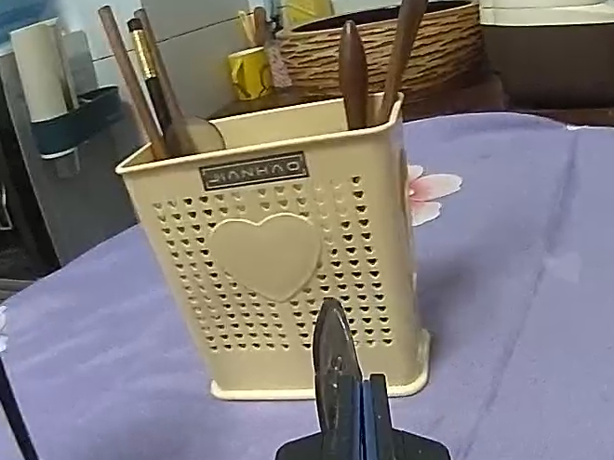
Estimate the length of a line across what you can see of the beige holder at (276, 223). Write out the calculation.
Real size: about 16.7 cm
Opposite edges: (257, 112), (289, 398)
Size in pixels = sqrt((289 - 257)^2 + (398 - 112)^2) = 288 px
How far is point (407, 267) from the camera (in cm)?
28.5
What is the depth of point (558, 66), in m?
0.719
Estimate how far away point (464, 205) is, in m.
0.510
